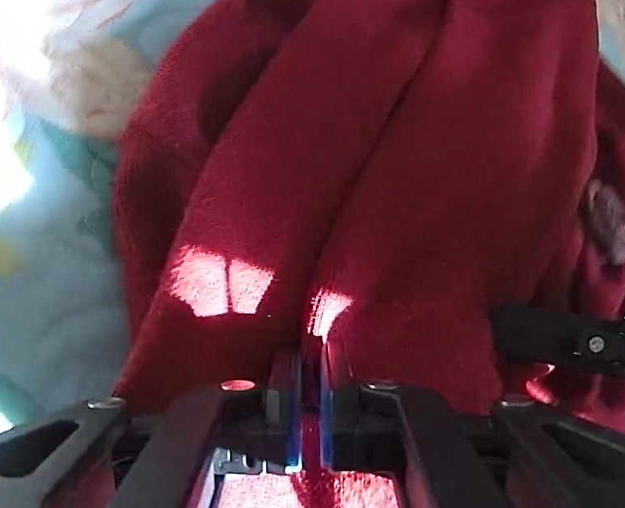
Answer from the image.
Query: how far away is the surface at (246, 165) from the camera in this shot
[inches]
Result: 7.0 in
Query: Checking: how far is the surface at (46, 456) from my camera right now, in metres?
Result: 0.085 m
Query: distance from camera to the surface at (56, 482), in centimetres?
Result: 7.2 cm
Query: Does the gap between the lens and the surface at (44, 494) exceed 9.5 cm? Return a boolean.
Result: false
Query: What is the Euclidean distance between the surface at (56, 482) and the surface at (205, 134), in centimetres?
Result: 13.5 cm
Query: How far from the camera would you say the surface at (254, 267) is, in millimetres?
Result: 165 mm
